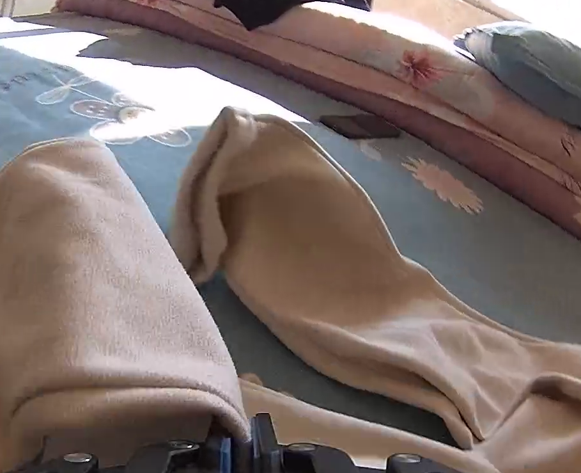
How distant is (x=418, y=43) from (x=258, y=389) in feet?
2.68

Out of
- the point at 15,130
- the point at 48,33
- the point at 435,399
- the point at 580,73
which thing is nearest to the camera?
the point at 435,399

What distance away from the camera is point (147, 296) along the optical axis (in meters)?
0.15

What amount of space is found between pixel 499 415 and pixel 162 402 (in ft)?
0.99

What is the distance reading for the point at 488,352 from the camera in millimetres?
390

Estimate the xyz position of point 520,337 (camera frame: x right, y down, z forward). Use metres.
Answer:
(0.230, 0.091, 0.427)

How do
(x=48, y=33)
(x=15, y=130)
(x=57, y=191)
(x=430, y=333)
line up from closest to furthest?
1. (x=57, y=191)
2. (x=430, y=333)
3. (x=15, y=130)
4. (x=48, y=33)

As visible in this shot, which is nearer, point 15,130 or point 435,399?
point 435,399

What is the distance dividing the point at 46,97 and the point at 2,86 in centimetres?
8.3

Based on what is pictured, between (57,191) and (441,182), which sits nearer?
(57,191)

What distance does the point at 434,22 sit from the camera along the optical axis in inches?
87.24

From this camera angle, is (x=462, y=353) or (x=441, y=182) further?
(x=441, y=182)

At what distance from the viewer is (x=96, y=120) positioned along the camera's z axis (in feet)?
1.81

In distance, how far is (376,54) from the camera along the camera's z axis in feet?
2.94

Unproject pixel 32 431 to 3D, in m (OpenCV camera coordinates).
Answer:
(-0.069, 0.050, 0.106)

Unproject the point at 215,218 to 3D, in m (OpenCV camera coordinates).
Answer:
(-0.050, -0.013, 0.321)

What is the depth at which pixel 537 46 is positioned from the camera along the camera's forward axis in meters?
0.73

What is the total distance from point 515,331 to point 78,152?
1.369 ft

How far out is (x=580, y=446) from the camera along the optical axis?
256 millimetres

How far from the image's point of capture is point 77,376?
0.363 feet

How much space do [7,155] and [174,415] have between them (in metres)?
0.43

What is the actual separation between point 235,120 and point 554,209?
77.8cm

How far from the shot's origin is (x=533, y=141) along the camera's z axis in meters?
0.82
